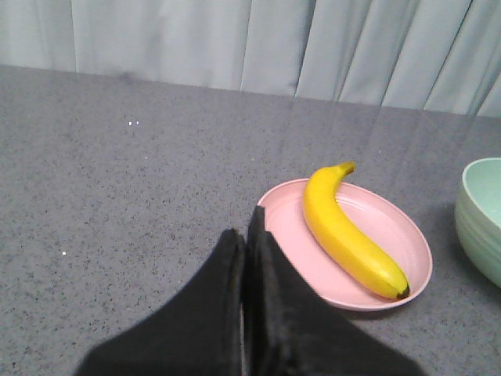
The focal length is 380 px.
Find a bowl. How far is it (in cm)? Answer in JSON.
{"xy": [477, 211], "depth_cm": 38.2}
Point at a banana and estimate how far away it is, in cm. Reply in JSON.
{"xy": [341, 239], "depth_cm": 40.4}
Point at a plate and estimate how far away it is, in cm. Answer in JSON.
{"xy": [383, 222], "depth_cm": 47.8}
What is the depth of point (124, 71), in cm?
75.7
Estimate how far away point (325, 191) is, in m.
0.454
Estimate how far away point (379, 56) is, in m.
0.763
